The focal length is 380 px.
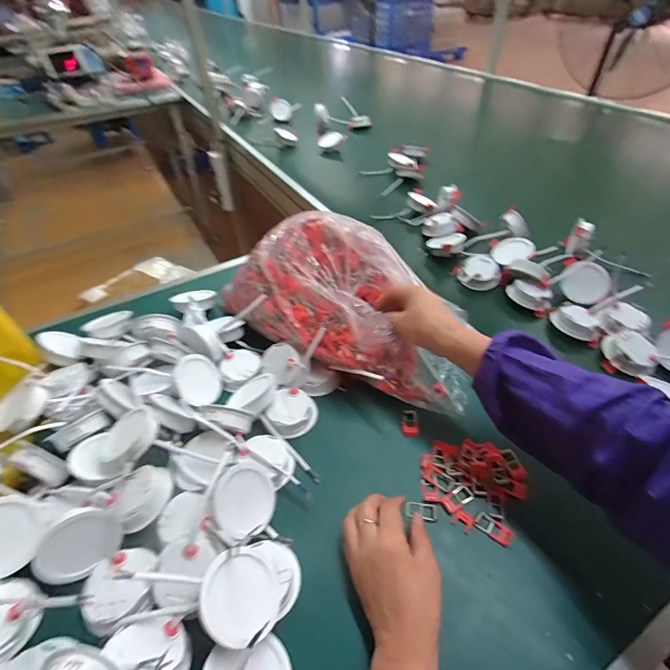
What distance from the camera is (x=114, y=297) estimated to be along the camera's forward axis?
109.2cm

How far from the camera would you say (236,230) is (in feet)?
6.268

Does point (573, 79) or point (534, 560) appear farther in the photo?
point (573, 79)

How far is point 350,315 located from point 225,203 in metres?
1.389

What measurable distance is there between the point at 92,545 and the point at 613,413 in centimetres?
51.2

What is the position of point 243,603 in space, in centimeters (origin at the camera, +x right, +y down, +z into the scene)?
(-7.7, 22.8, 32.1)

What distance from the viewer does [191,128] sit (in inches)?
79.40

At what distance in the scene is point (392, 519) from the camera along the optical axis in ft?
1.203

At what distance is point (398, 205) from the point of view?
36.96 inches

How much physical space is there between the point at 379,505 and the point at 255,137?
1552 mm

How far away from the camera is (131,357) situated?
553 millimetres

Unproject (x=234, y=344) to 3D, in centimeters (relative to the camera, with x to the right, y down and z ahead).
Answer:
(-16.2, 1.6, 60.8)

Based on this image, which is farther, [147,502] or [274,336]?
[274,336]

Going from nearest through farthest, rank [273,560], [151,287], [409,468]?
[273,560] → [409,468] → [151,287]

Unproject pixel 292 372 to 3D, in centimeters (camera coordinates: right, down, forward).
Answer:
(-5.9, 5.2, 52.6)

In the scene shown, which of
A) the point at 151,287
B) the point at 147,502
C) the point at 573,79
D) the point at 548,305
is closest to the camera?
the point at 147,502

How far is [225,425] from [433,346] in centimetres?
26.4

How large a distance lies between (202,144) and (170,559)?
2.148 metres

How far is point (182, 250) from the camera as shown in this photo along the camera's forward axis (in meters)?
2.556

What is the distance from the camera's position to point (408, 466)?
18.33 inches

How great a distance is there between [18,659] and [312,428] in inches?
13.29

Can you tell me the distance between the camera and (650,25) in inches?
65.99

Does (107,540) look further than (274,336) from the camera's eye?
No
